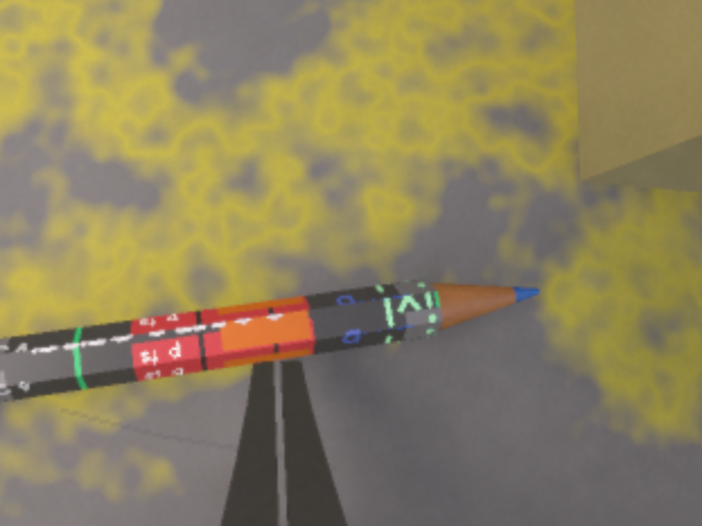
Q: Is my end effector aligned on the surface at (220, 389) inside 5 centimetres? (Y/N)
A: Y
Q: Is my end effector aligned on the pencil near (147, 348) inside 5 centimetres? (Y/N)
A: Y
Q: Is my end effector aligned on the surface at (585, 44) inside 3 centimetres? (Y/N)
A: N
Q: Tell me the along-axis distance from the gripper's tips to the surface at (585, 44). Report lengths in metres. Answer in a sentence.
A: Projected onto the approach axis, the distance from the fingertips to the surface at (585, 44) comes to 0.055 metres.
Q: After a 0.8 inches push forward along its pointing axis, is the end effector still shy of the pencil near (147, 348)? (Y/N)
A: N
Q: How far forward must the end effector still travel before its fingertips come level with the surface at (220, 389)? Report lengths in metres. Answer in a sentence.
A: Looking down the gripper's axis, the fingertips are behind the surface at (220, 389) by 0.015 metres.
